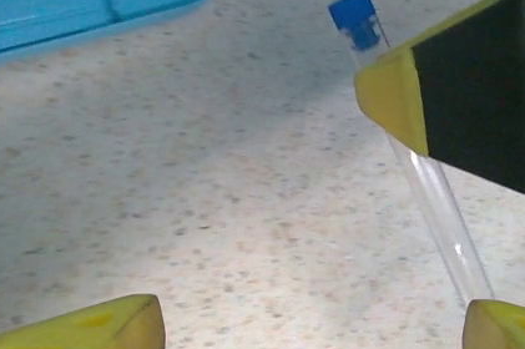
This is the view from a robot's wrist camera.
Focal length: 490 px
to point at the cap at (x=356, y=16) how must the gripper move in left right and up down
Answer in millimetres. Tell me briefly.
About 15 mm right and 35 mm up.
How much farther forward along the tool axis is the cap at (x=356, y=16) than the fingertips, in millimetres? Tell me briefly.
About 108 mm, forward only.
